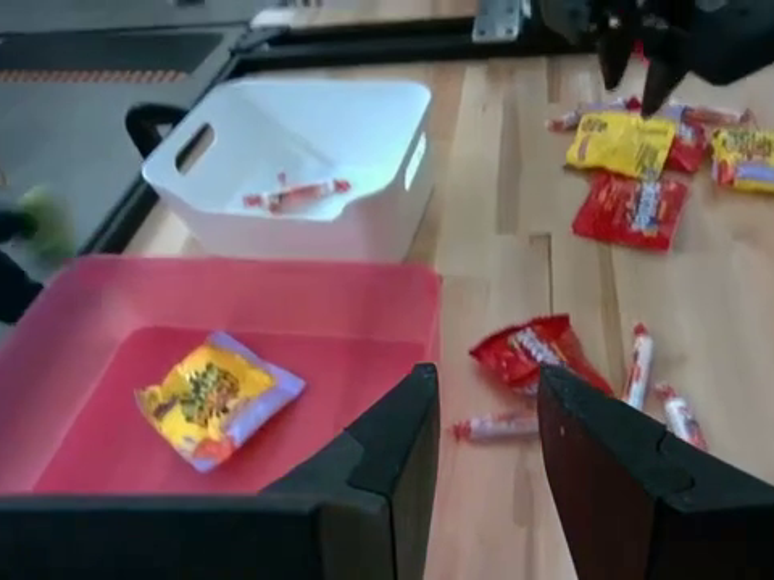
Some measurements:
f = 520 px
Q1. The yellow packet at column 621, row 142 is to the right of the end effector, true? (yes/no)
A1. yes

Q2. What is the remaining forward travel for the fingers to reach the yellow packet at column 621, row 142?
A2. 36.3 cm forward.

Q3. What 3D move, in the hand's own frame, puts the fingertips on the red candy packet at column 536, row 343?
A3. 4.7 cm right, 8.1 cm down, 19.3 cm forward.

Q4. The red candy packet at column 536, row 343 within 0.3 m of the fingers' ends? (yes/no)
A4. yes

